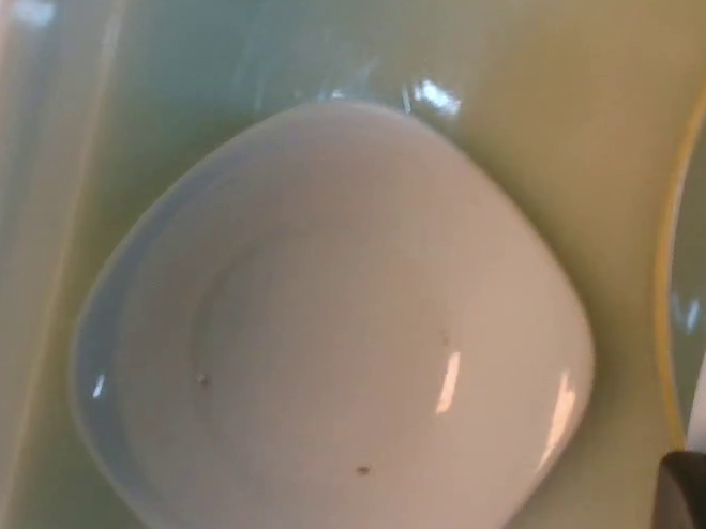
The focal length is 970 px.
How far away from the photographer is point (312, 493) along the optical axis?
0.272 m

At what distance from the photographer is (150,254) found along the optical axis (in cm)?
26.3

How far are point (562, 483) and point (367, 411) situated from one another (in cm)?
6.7

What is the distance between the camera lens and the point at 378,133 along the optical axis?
0.269 metres

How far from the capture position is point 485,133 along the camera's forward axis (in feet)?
0.941

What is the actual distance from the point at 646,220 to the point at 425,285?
0.247ft

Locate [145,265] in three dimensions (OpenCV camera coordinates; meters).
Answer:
(-0.056, 0.000, 0.263)

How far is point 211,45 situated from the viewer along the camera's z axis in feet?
0.876

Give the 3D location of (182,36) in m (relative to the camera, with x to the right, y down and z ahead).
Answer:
(-0.046, -0.062, 0.265)

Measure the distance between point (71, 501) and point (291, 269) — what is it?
0.283 feet

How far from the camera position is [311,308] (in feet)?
0.899

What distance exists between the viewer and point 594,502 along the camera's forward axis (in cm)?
29.7

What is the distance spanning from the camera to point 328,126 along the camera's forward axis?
0.880 feet

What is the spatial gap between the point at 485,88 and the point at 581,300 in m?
0.070

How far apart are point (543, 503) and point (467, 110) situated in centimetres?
12.1

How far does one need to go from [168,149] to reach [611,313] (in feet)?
0.463

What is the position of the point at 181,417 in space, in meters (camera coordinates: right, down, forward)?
(-0.047, 0.042, 0.265)

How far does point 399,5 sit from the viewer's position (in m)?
0.279
